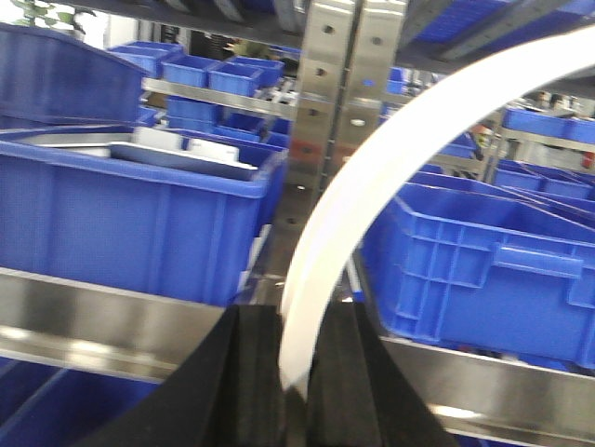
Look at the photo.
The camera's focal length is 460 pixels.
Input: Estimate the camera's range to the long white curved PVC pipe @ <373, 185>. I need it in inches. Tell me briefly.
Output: 3.5 inches.
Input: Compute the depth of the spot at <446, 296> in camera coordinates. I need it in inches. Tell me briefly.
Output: 22.6 inches from the camera.
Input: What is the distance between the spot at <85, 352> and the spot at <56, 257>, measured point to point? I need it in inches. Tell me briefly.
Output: Somewhere around 4.5 inches.
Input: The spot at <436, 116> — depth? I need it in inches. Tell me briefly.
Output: 3.5 inches, roughly.
